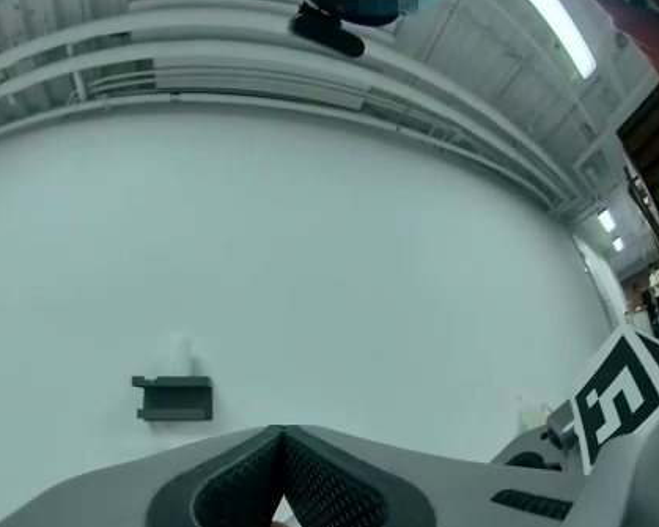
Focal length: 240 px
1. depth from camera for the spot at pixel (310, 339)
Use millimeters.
623 mm
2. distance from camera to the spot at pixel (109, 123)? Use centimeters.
93.5 cm
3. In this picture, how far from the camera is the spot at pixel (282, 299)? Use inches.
26.2 in
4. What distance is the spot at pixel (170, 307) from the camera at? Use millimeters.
526 mm
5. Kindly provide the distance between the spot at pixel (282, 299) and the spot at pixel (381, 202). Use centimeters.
73.5 cm
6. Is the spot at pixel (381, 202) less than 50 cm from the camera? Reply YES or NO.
NO
